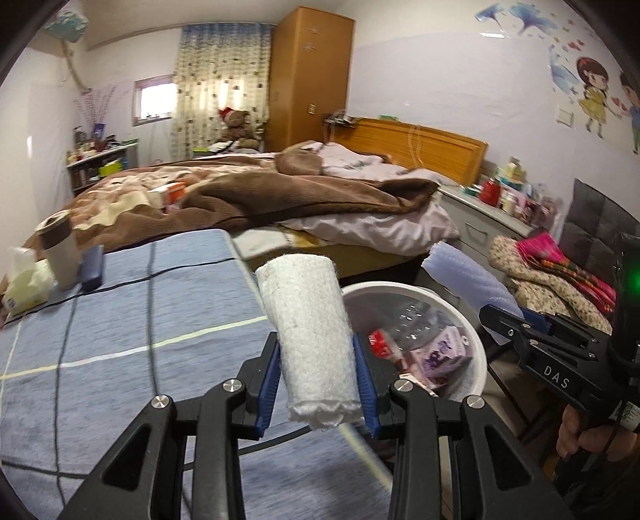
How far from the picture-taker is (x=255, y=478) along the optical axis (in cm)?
14.6

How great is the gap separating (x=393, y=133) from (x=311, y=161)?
0.746 metres

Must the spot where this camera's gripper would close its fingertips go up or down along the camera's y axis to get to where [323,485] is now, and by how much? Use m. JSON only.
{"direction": "down", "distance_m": 0.136}

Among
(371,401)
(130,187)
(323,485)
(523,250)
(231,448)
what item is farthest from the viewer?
(130,187)

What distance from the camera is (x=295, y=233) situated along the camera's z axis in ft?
2.440

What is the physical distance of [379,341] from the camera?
13.44 inches

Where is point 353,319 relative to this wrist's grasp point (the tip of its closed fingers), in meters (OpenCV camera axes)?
(0.056, 0.029, 0.236)

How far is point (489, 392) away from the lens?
27.66 inches

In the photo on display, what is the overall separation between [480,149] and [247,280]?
1.234 m

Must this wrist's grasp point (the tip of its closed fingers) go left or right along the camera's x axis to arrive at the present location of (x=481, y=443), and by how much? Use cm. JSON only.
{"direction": "right", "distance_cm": 4.6}

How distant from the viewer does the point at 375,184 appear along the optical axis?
0.894 meters

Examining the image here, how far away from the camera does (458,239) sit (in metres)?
0.809

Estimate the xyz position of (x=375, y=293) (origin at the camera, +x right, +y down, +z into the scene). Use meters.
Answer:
(0.090, 0.026, 0.372)

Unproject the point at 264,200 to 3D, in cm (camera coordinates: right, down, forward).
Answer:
(-15.9, -23.2, 71.5)

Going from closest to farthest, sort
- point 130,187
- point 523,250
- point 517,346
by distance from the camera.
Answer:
point 517,346, point 523,250, point 130,187

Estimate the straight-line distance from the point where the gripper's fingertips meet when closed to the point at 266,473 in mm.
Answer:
135

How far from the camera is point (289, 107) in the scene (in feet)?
5.566

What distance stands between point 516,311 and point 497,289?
0.027 metres

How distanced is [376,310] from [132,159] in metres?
2.602

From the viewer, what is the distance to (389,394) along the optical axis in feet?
0.244

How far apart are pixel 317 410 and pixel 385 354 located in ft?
0.853

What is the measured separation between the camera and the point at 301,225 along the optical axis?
0.738 metres

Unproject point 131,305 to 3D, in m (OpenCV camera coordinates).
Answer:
(-0.272, 0.043, 0.286)

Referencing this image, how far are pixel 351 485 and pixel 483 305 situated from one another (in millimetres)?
182

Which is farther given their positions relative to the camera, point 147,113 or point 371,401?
point 147,113

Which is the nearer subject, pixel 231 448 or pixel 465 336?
pixel 231 448

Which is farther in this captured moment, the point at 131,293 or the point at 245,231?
the point at 245,231
